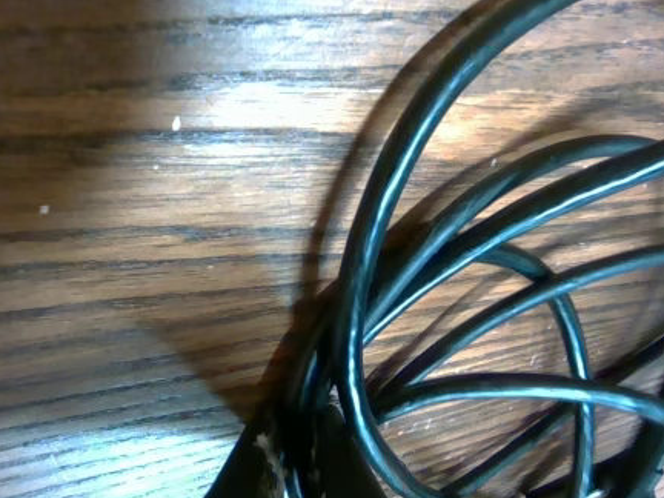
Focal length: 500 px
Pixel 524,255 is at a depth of 102 mm.
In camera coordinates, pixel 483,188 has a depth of 87 mm.
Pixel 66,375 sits 73 mm from the camera.
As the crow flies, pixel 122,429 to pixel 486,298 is 74 mm.
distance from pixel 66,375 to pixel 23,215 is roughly 27 mm
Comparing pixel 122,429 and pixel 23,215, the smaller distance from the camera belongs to pixel 23,215.
